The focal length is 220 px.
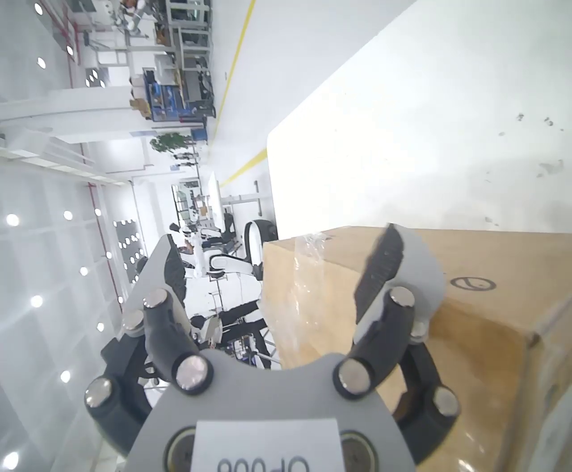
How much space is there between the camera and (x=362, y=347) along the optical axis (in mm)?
64

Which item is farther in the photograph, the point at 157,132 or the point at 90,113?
the point at 157,132

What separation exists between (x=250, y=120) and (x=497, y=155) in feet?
9.379

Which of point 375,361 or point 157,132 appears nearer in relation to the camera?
point 375,361

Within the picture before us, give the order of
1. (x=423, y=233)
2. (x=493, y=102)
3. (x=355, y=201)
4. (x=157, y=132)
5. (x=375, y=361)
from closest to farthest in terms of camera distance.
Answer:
(x=375, y=361), (x=493, y=102), (x=423, y=233), (x=355, y=201), (x=157, y=132)

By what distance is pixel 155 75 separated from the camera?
15.476 ft

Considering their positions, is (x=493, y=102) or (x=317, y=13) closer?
(x=493, y=102)

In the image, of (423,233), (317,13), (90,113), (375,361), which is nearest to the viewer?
(375,361)

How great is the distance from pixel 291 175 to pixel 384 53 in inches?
13.42

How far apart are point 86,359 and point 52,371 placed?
0.867m

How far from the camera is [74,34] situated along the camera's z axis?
4.181 metres

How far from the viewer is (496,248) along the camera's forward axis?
14.5 centimetres

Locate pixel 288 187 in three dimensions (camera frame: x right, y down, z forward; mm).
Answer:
(24, -114, 595)

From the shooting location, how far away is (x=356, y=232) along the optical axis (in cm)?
30.0

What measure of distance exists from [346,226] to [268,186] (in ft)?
7.130

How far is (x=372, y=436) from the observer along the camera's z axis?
50 millimetres

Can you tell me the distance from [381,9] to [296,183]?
95.3cm

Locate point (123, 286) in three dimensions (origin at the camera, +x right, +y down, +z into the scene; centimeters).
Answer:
(-475.8, 176.0, 638.5)

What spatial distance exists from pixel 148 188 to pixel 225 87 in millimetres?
4829

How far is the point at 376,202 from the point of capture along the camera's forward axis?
31.9 centimetres

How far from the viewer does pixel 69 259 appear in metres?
4.826

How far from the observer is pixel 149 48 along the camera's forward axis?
4.200 m

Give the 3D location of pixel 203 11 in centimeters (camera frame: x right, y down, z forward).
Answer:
(-131.7, -384.6, 348.9)
